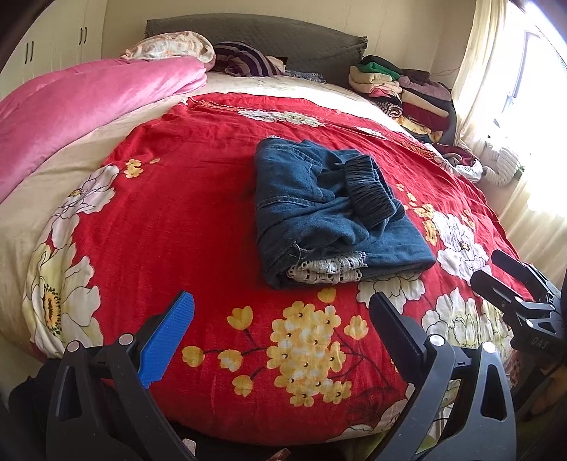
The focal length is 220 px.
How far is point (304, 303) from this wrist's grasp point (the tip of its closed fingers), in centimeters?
4.5

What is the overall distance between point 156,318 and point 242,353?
7.9 cm

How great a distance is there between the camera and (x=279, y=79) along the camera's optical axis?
3.918 feet

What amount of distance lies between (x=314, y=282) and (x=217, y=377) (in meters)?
0.104

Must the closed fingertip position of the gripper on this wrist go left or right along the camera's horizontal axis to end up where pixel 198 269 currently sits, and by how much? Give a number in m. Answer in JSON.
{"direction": "left", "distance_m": 0.067}

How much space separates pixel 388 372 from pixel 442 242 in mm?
208

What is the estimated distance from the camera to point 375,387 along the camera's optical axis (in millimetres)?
134

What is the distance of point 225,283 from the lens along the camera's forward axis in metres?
0.165

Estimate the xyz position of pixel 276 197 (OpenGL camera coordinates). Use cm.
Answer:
(-0.4, 2.9, -17.5)

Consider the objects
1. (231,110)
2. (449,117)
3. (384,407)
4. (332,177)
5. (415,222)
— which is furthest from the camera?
(449,117)

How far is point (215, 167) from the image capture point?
261 millimetres

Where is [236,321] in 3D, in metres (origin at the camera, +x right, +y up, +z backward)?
(-0.032, -0.064, -0.148)

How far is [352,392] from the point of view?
0.132 metres

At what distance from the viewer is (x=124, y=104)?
40.8 centimetres

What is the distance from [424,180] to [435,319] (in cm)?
34.7

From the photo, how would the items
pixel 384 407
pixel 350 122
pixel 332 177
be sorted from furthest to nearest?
pixel 350 122
pixel 332 177
pixel 384 407

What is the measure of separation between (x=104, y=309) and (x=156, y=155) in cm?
23.3

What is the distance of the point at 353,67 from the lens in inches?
59.78

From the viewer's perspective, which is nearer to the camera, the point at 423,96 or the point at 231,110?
the point at 231,110

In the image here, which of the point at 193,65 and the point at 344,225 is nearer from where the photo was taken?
the point at 344,225

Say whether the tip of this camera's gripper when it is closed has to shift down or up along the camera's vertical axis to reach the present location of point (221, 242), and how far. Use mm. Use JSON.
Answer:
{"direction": "up", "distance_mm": 27}

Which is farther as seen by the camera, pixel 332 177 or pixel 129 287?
pixel 332 177

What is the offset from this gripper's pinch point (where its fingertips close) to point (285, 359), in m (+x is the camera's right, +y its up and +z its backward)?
(0.003, -0.056, -0.009)

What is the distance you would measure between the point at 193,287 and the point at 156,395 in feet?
0.305

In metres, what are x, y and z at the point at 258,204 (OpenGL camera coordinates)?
(-0.019, 0.025, -0.179)

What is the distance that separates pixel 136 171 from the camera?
23.2 cm

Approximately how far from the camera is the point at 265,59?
119.0cm
